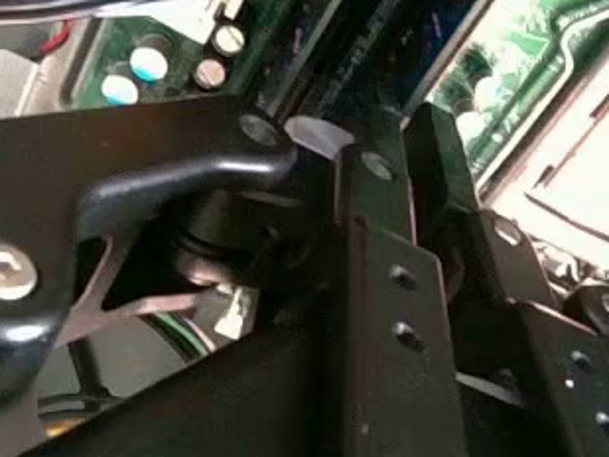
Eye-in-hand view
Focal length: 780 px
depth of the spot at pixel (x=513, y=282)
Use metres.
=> Approximately 0.115 metres.
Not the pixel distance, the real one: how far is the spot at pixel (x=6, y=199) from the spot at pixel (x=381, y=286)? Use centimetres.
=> It's about 4.3 centimetres.
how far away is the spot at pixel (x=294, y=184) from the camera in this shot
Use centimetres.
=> 11.6 centimetres from the camera.
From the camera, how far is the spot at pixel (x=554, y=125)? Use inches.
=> I'd say 6.8 inches.
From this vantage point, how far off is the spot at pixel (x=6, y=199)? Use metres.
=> The camera is 0.082 metres from the spot at pixel (x=6, y=199).
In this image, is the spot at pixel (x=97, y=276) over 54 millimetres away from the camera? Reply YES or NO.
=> YES
